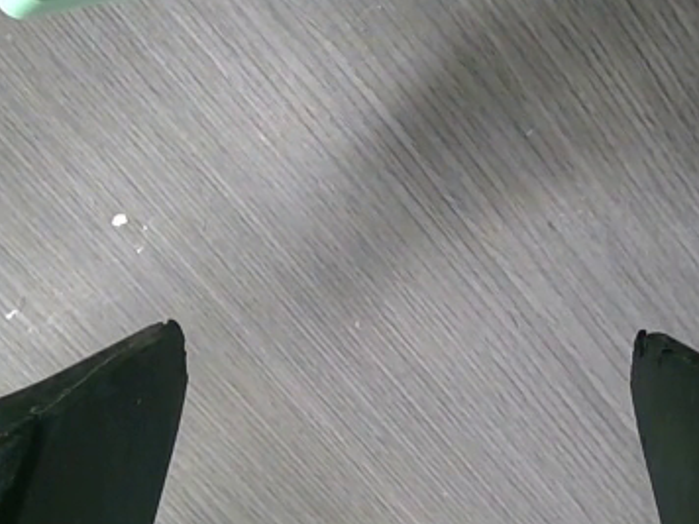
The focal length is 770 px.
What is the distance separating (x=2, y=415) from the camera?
100 mm

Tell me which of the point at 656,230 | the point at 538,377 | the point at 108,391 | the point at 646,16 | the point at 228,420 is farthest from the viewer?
the point at 228,420

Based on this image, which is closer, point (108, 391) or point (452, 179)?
point (108, 391)

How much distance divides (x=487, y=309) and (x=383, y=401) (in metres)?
0.05

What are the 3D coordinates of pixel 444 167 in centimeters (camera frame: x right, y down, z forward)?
(2.7, -2.6, 21.4)

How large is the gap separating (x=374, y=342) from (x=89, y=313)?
3.90 inches

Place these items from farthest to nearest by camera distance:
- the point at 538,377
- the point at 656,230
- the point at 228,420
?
the point at 228,420 > the point at 538,377 > the point at 656,230

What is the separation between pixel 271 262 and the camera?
9.51 inches

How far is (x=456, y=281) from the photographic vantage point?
8.96 inches

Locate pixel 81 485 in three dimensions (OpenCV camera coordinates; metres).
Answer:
(-0.036, 0.030, 0.108)

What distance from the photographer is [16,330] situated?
0.28m

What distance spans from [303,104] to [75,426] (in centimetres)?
13.1

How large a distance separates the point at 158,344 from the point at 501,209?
112mm

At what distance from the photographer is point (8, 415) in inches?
3.94

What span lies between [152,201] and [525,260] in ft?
0.38

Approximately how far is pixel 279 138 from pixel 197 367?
0.294 feet

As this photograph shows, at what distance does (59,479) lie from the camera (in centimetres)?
10.2

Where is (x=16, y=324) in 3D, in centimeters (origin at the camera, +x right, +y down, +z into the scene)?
(-11.6, 2.2, 28.0)

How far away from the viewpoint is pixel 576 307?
0.725 ft

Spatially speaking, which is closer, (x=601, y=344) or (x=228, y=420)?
(x=601, y=344)

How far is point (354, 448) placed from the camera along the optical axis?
0.868ft

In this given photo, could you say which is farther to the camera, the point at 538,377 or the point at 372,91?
the point at 538,377

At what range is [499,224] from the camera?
0.22m
